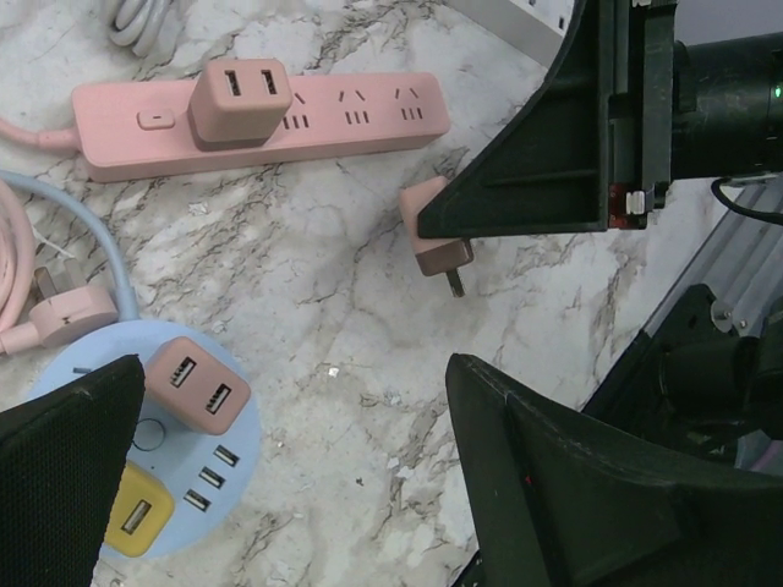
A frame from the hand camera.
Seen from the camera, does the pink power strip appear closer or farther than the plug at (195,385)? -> Farther.
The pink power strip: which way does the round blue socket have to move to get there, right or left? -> Right.
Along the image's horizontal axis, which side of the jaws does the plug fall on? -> Left.
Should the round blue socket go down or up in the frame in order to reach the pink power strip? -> Up.
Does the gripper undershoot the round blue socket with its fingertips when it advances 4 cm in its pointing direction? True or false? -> False.
